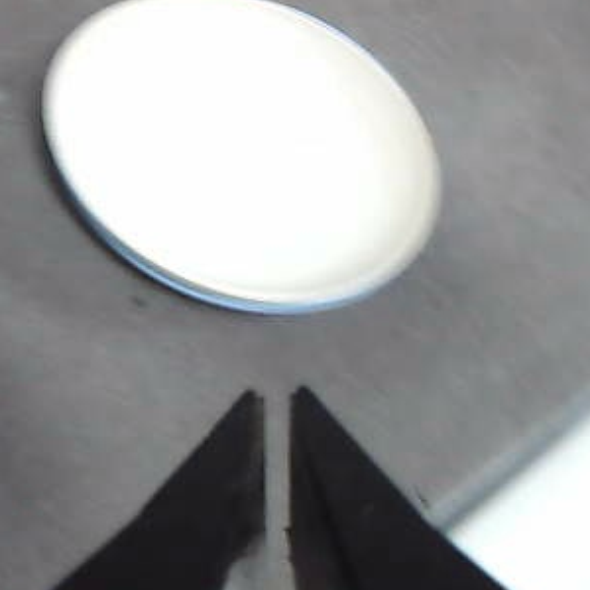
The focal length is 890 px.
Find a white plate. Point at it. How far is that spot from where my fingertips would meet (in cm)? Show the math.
Where the fingertips would meet: pixel (285, 415), depth ≈ 12.3 cm
White plate: pixel (240, 146), depth ≈ 48.3 cm
Ahead = object depth − fingertip depth = 48.3 − 12.3 = 36.0 cm
Right of the fingertips ≈ -2.1 cm
Down from the fingertips ≈ -5.9 cm
Straight-line distance = √(ahead² + right² + down²) = √(36.0² + (-2.1)² + (-5.9)²) = 36.5 cm
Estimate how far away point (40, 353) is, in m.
0.399
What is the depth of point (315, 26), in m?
0.534
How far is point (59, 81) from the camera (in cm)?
46.1
